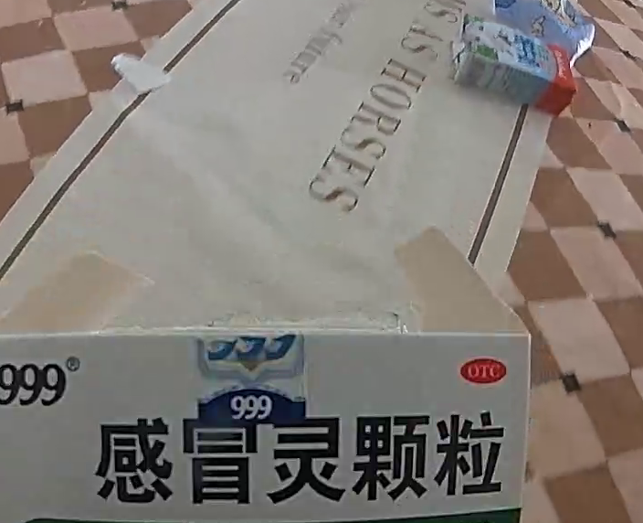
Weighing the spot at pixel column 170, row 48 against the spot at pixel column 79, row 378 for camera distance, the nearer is the spot at pixel column 79, row 378.
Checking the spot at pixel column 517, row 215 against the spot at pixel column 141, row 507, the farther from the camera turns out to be the spot at pixel column 517, row 215.
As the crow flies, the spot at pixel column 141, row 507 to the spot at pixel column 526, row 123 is 0.436 m.
